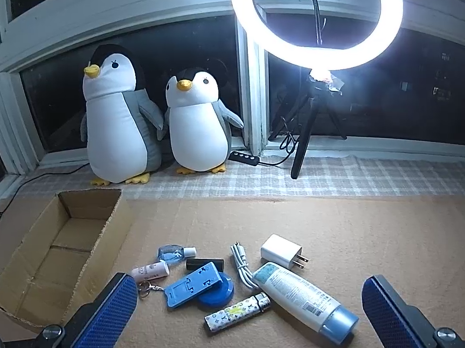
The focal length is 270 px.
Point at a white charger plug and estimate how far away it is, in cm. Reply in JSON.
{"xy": [281, 251], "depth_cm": 35.8}
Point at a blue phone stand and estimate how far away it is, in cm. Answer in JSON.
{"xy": [193, 284], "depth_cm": 33.0}
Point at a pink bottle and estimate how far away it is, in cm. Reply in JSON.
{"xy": [151, 270], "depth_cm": 34.4}
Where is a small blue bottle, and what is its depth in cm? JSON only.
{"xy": [174, 253], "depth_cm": 37.5}
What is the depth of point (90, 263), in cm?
30.3
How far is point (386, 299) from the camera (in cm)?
8.5
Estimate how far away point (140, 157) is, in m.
0.523
